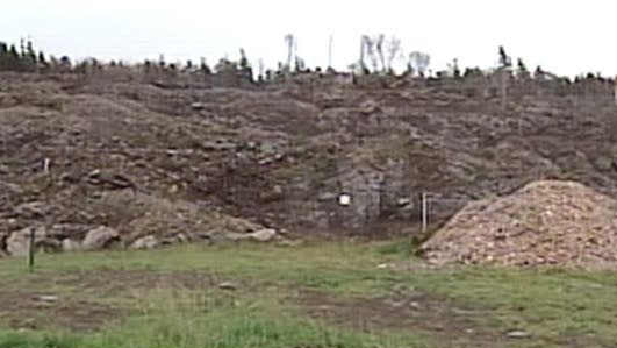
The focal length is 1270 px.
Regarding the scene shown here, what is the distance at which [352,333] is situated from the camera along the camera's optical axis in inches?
443

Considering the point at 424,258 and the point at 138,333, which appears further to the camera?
the point at 424,258

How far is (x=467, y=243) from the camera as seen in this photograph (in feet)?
70.0

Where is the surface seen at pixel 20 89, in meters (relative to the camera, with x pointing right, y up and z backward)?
(-9.16, 2.70, -40.35)

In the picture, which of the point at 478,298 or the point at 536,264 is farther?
the point at 536,264

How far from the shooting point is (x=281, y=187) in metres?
32.2

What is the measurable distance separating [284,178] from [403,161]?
3.29 m

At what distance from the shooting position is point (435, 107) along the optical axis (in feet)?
141

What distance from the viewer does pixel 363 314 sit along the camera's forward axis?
13.5 meters

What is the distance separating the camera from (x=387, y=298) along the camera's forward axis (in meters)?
15.3

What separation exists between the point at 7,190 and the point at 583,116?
19.9 meters

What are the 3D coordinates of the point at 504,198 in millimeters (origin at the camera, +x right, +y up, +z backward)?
(3564, -443, -23213)

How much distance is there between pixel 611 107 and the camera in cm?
4386

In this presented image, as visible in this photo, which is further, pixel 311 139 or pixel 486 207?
pixel 311 139

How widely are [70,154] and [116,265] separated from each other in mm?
13478

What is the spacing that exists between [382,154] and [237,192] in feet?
14.9

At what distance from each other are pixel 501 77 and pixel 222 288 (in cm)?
3435

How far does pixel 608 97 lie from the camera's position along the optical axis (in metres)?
49.0

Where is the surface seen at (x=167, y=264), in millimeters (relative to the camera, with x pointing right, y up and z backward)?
(-2213, -1427, -20040)

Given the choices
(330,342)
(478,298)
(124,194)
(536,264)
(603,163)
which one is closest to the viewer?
(330,342)

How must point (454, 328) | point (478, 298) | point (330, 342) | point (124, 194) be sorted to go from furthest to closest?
point (124, 194) → point (478, 298) → point (454, 328) → point (330, 342)

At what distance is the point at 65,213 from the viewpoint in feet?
91.1

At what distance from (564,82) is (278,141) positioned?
20.8 metres
